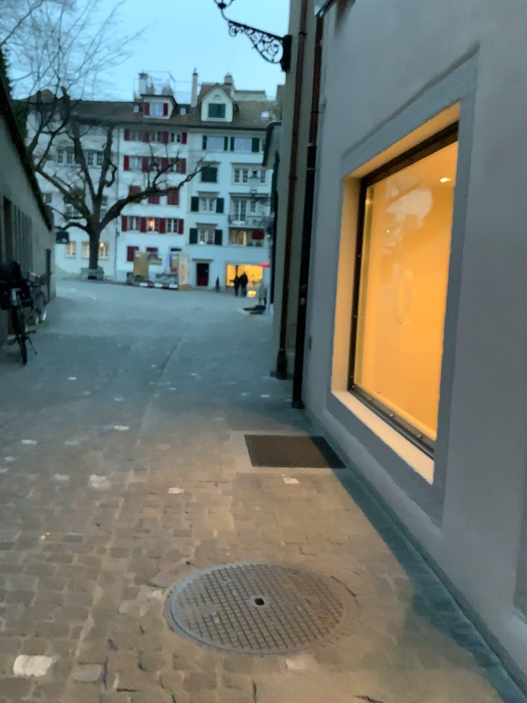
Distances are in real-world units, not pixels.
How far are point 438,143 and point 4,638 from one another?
2.89 meters

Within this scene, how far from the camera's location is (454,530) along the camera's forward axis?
108 inches

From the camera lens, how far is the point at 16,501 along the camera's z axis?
3549 millimetres

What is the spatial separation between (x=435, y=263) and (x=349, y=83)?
191 centimetres

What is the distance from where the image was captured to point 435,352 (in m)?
3.80

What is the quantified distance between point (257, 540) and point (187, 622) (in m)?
0.81

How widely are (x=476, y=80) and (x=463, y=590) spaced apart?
77.2 inches

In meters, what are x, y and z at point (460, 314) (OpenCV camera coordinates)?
(0.79, -0.15, 2.73)

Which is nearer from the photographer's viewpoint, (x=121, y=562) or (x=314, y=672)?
(x=314, y=672)

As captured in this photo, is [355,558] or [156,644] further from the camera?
[355,558]

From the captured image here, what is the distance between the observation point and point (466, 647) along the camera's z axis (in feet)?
7.89

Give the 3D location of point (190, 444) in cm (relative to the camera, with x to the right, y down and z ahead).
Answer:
(-52, 67, 493)

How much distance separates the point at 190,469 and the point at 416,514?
5.36 feet

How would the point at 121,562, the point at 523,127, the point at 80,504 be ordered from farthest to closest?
1. the point at 80,504
2. the point at 121,562
3. the point at 523,127

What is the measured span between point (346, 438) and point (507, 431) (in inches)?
92.6

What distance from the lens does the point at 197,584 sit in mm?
2799

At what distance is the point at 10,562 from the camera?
288 centimetres

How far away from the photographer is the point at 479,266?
255 cm

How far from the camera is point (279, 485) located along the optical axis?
412 centimetres

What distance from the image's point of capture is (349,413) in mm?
4616

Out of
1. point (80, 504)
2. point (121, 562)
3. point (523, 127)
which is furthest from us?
point (80, 504)

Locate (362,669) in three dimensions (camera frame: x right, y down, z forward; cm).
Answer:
(32, 104, 227)

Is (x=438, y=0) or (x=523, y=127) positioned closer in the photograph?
(x=523, y=127)
